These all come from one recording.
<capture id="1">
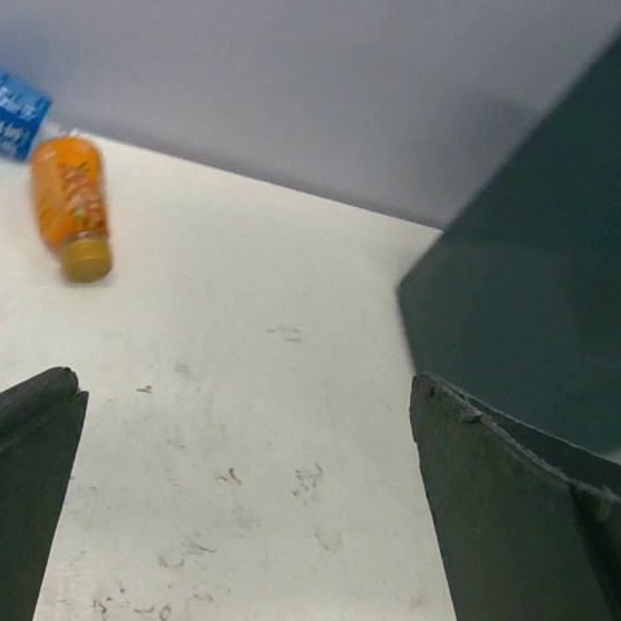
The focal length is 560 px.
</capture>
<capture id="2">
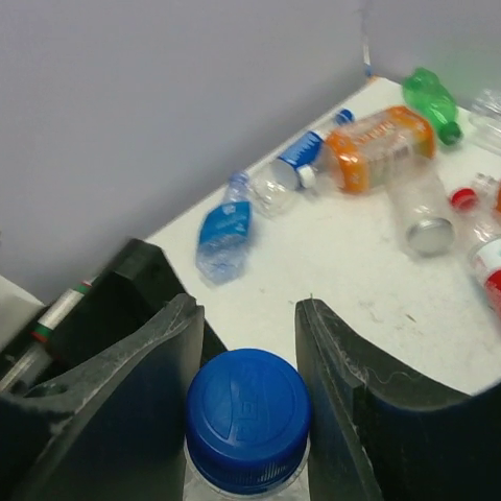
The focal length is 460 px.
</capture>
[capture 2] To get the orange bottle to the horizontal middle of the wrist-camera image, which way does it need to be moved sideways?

Left.

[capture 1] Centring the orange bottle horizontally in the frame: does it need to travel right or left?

Right.

